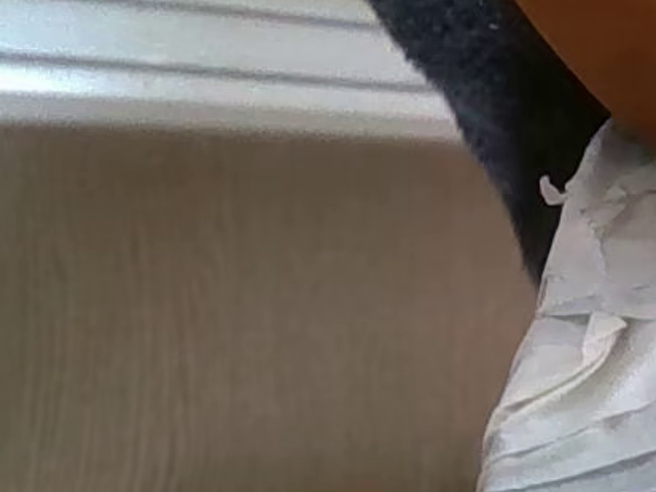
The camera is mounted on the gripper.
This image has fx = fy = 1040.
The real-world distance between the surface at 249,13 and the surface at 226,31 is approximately 0.02 metres.
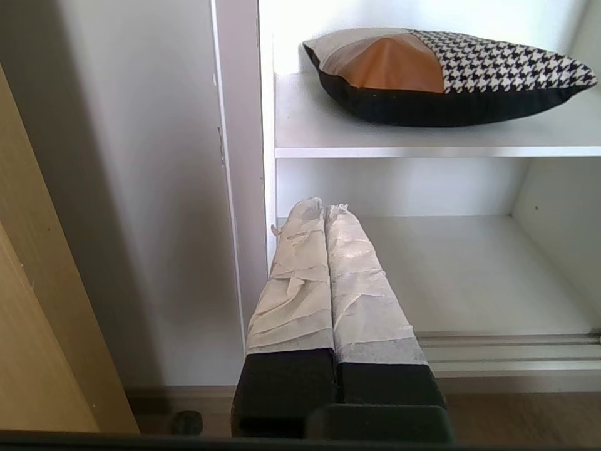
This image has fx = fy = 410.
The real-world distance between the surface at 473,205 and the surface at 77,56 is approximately 1.10 metres.
